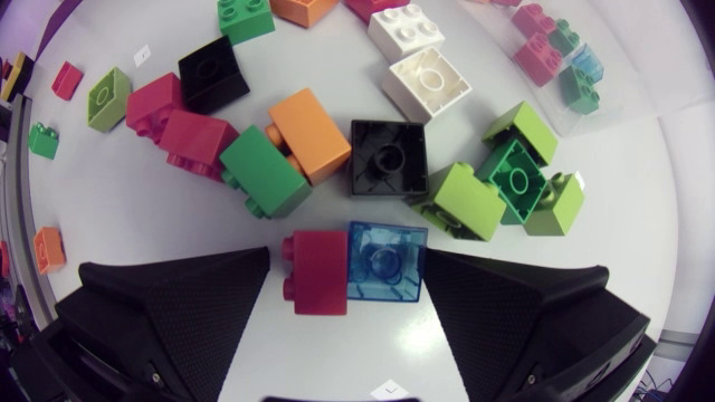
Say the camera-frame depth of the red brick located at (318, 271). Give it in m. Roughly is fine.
0.09 meters
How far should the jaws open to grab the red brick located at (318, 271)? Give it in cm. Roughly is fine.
2 centimeters
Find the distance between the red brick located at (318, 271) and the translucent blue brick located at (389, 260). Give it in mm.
28 millimeters
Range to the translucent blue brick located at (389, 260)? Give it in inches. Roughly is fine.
4 inches
